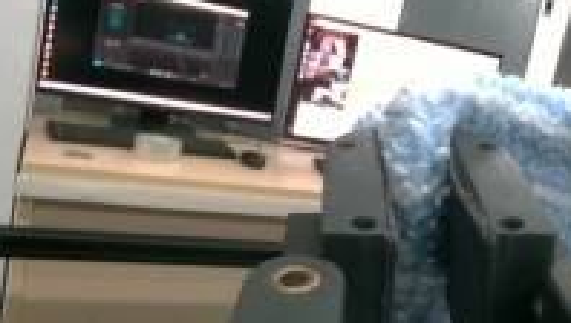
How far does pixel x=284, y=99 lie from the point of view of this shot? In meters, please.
Roughly 1.74 m.
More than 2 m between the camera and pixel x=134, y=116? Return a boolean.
False
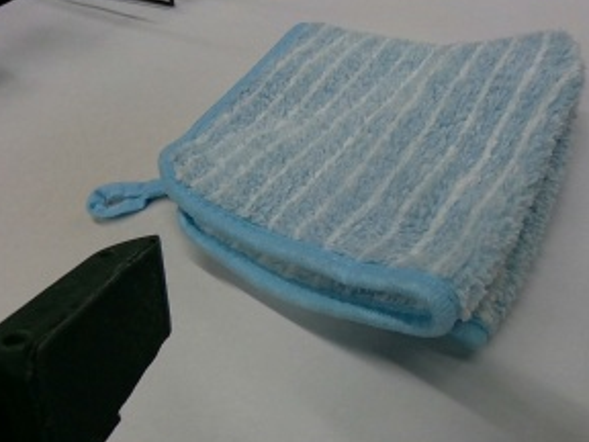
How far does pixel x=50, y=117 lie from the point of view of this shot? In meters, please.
Roughly 0.34 m.
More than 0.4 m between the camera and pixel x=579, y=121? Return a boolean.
False
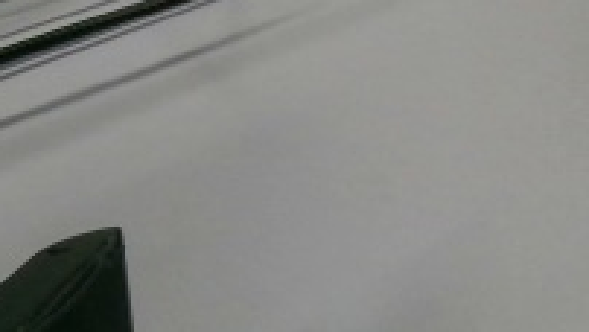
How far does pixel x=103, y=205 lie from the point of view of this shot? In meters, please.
Roughly 0.17 m.
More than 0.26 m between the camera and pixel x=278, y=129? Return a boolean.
False
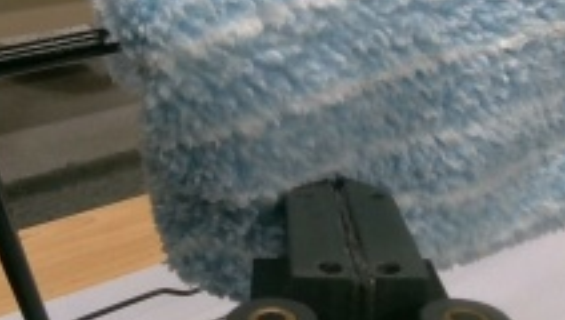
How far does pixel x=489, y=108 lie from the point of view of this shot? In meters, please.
Roughly 0.13 m.
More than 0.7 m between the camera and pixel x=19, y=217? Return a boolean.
True
